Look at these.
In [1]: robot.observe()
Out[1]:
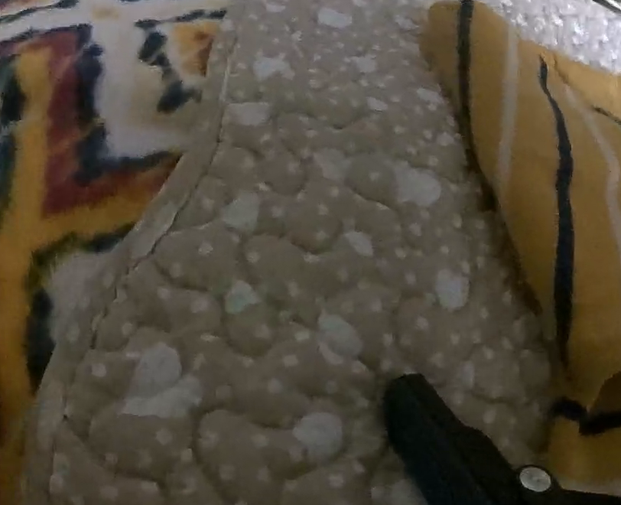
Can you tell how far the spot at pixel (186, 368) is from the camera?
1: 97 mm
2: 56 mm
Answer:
1
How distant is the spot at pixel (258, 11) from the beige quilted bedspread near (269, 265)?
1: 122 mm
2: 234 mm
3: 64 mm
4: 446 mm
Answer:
1
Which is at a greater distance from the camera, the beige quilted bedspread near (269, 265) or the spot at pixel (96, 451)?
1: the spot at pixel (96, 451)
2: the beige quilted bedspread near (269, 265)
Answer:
2
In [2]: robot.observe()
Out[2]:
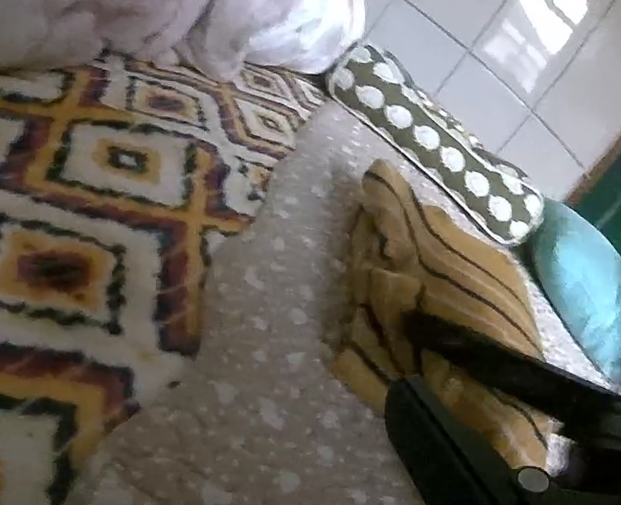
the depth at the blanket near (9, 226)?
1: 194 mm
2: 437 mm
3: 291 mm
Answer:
1
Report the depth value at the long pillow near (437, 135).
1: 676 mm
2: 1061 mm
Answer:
1
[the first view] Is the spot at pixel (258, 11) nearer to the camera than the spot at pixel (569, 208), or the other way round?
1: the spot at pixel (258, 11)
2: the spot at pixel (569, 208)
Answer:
2
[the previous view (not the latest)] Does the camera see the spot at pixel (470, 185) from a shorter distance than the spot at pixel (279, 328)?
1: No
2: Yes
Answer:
1
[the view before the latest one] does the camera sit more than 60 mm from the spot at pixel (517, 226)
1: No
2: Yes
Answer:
2
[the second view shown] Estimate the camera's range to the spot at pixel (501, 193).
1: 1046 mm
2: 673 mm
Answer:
2
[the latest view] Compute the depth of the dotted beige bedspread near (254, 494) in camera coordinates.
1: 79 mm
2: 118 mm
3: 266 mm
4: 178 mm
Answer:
4
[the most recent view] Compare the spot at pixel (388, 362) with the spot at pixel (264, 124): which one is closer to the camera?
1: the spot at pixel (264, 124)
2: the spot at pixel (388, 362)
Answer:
2
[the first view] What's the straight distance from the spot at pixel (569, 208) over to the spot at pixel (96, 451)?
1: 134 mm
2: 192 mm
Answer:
1
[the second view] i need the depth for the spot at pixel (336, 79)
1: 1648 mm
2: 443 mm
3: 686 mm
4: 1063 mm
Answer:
3
